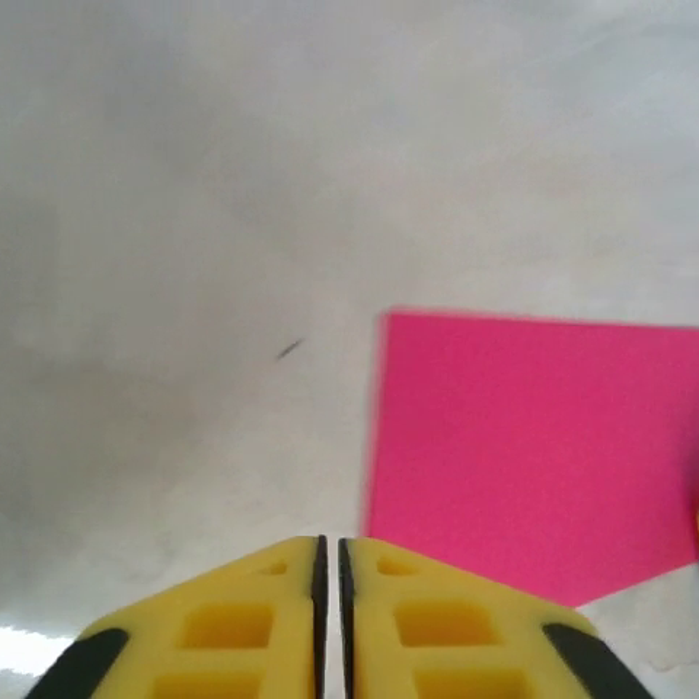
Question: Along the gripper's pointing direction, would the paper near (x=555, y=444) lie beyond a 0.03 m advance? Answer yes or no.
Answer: Yes.

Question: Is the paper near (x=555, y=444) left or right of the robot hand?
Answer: Right.

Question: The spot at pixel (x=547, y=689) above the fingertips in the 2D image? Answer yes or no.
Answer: No.

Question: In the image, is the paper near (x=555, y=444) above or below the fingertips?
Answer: Above.

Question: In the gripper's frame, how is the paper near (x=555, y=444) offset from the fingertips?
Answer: Right 0.069 m / down 0.030 m / forward 0.076 m.

